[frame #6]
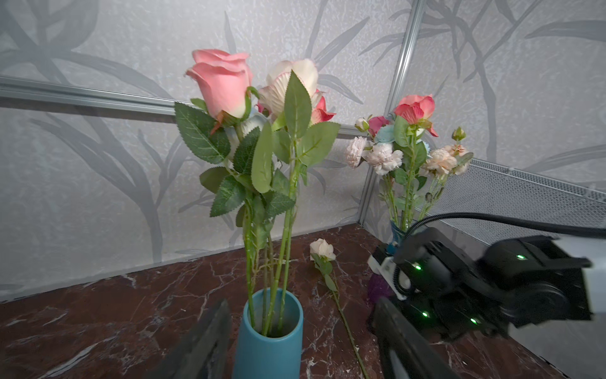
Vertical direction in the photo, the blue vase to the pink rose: up.
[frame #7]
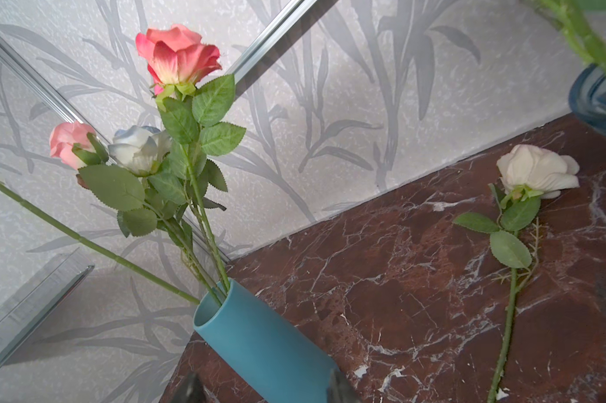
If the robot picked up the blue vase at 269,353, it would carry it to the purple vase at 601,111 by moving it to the right in the frame.
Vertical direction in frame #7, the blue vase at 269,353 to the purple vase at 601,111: up.
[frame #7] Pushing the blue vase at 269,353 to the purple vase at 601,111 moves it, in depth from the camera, closer
